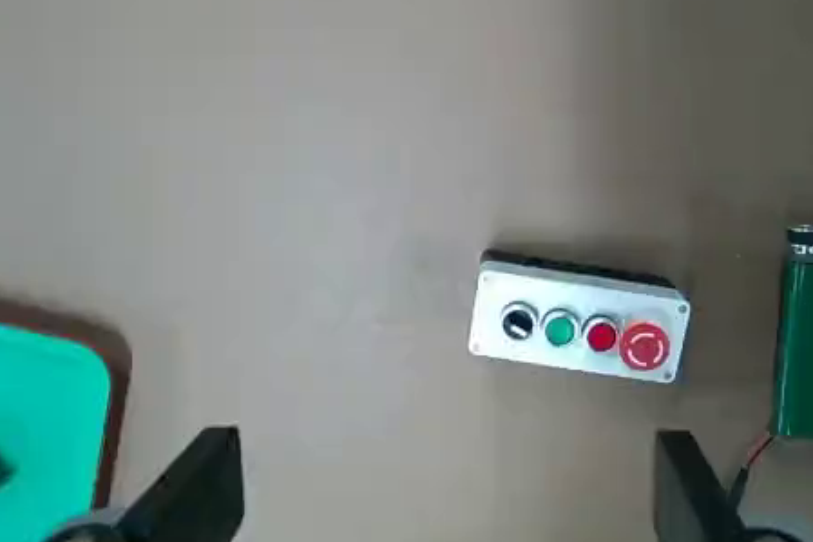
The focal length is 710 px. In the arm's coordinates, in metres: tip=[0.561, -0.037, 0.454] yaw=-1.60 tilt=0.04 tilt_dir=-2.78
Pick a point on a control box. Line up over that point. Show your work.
Control box: at (582, 321)
Spot straight below the gripper: (480, 183)
Error right in the picture ≈ 0.080 m
Error up in the picture ≈ -0.102 m
Picture right, in the arm's axes = (cos(yaw), sin(yaw)) = (cos(-1.60), sin(-1.60)) = (-0.029, -1.000)
Picture up, in the arm's axes = (-sin(yaw), cos(yaw)) = (1.000, -0.029)
Move = error right × picture right + error up × picture up = 0.080 × (-0.029, -1.000) + (-0.102) × (1.000, -0.029) = (-0.104, -0.077) m
Target = tip + move = (0.561, -0.037) + (-0.104, -0.077) = (0.457, -0.114) m
Length of the move = √((-0.104)² + (-0.077)²) = 0.129 m
Lined up to begin with (within 0.02 m)? 0.129 ≥ 0.02, so no
